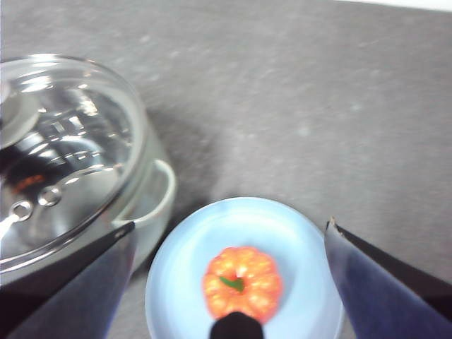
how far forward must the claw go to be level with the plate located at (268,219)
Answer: roughly 21.6 cm
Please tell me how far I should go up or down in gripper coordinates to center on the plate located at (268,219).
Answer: 12.1 cm down
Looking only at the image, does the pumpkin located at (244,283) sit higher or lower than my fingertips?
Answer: lower
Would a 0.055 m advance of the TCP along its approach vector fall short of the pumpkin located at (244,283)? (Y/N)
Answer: Y
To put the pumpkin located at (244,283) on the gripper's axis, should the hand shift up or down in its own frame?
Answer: down
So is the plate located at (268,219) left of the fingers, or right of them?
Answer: right
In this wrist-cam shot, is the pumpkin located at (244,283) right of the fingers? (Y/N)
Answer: Y
